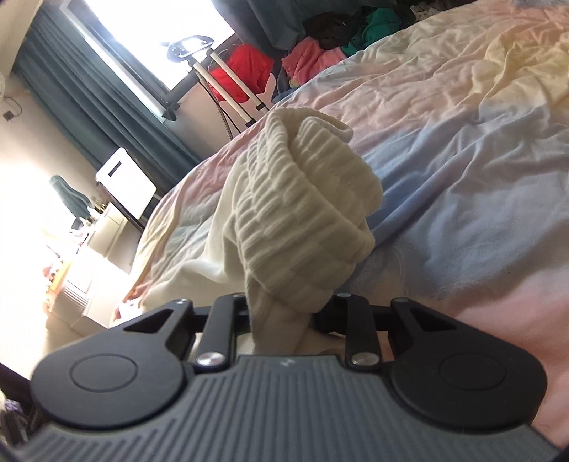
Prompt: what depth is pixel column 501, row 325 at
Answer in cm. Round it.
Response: It's roughly 12cm from the lens.

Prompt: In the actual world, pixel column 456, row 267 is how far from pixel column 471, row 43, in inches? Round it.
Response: My estimate is 18in.

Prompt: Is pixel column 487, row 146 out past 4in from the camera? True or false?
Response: true

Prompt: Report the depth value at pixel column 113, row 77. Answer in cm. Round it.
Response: I'd say 131cm.

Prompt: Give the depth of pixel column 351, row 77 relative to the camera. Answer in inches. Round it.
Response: Around 19in.

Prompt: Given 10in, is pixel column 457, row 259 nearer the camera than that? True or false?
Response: true

